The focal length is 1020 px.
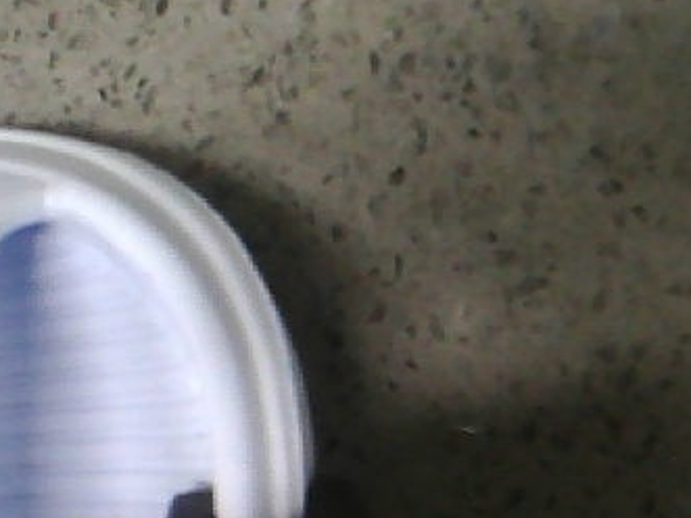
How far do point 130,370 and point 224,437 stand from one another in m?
0.03

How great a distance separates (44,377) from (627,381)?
3.01 inches

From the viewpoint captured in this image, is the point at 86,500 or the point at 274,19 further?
the point at 274,19

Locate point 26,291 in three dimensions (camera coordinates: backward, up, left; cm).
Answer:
(-13.6, -0.4, 4.3)

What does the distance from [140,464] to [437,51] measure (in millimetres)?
70

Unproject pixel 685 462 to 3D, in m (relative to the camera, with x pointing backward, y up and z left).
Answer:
(-0.131, -0.025, -0.042)

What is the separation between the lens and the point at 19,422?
13.5 cm

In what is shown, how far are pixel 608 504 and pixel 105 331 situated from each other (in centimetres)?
6.8

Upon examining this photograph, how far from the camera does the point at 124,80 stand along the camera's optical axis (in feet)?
0.52

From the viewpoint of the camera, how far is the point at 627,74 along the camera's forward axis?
14.0 cm

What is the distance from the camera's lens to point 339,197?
14.6cm

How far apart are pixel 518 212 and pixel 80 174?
0.06m

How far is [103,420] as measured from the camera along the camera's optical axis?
0.13 m

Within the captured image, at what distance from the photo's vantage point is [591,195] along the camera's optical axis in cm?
13.8

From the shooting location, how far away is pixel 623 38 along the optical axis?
0.460 feet

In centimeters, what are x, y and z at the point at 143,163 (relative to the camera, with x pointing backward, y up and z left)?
(-14.7, 1.4, 2.9)

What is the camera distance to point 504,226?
0.14 m

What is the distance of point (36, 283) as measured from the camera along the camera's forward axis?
5.34 inches

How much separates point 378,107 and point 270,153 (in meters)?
0.02
